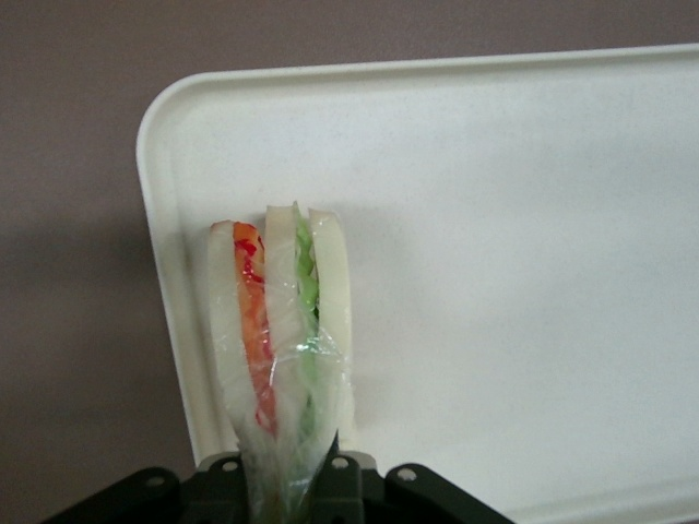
### From this vantage point, how far off is the spot at 659,340?
244 mm

### Give the pixel coordinates of a sandwich. Write missing for anything that's not in the picture.
282,328

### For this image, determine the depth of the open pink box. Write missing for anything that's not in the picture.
missing

### Give the depth of the spot at 662,353 relative to the camera.
246 mm

